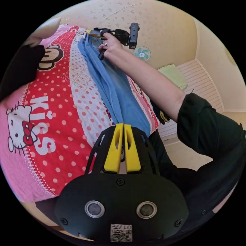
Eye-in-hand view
I need the actual distance from the spot at (x=134, y=149) to the spot at (x=82, y=161), not the on-screen one. Tell me briefly.
Estimated: 0.096m.
Need depth of the spot at (x=99, y=155) from the camera. Tell me briefly.
Depth: 0.071m.
Measure how far the spot at (x=99, y=155) and the spot at (x=78, y=99) are from each other. Answer in a sentence.
They're about 0.135m apart.
Compute the depth of the spot at (x=82, y=161) in camera coordinates. Tell me briefly.
0.105m or so.
